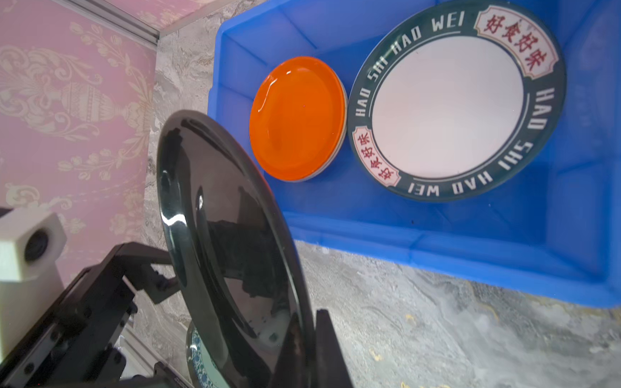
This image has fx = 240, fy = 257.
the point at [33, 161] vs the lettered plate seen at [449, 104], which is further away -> point at [33, 161]
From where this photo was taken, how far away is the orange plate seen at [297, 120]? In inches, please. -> 12.5
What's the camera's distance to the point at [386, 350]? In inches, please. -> 11.1
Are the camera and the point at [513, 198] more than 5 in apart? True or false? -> True.
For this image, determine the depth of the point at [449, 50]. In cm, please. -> 23.3
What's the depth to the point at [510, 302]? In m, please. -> 0.223
